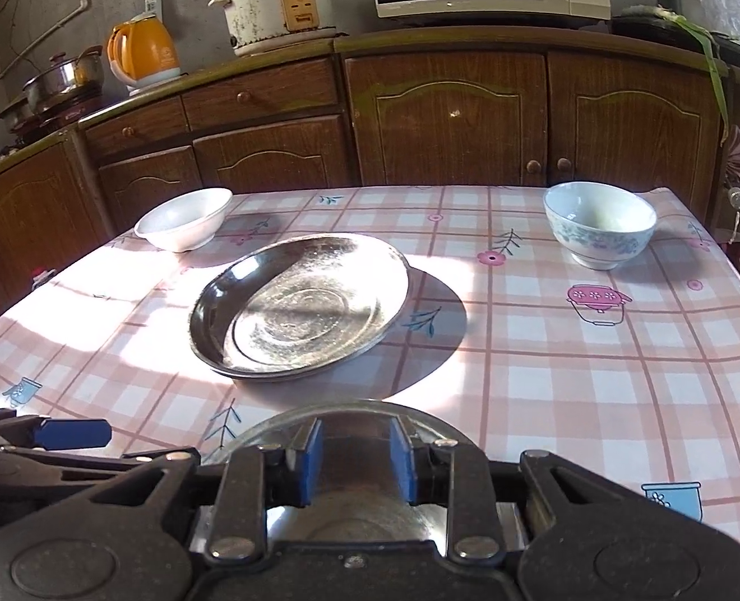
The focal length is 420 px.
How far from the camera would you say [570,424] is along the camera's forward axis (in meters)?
0.256

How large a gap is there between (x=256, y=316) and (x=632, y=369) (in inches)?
13.74

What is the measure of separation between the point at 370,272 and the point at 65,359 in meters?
0.370

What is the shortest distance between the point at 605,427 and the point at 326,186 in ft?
2.513

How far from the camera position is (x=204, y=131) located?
863 millimetres

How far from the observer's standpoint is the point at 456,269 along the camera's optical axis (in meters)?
0.439

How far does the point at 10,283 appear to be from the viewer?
3.093ft

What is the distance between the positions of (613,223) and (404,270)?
0.268 m

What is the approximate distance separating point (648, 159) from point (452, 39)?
0.433 meters

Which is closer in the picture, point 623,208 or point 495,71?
point 623,208

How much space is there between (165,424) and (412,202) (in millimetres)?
434

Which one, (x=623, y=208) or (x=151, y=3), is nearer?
(x=623, y=208)

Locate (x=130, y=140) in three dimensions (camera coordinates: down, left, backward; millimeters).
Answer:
(-432, 620, -911)

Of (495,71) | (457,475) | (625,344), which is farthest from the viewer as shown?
(495,71)

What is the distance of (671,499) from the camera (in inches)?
7.51

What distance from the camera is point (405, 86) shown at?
2.331ft

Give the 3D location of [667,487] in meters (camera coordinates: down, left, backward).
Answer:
(0.116, -0.195, -0.199)

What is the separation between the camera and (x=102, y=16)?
1.131m

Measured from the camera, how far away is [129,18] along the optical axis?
1.133m

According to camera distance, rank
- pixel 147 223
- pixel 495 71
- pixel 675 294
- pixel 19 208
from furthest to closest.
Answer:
pixel 19 208 → pixel 495 71 → pixel 147 223 → pixel 675 294

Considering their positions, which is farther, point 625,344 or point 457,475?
point 625,344

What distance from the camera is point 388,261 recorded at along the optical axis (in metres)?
0.412

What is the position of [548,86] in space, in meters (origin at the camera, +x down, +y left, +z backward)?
(-0.392, -0.325, -0.637)
